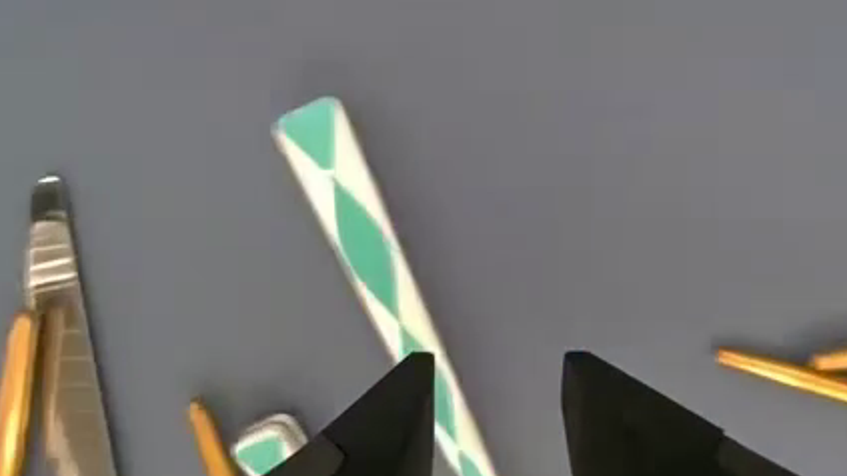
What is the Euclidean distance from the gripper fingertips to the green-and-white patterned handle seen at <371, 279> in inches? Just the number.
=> 2.2
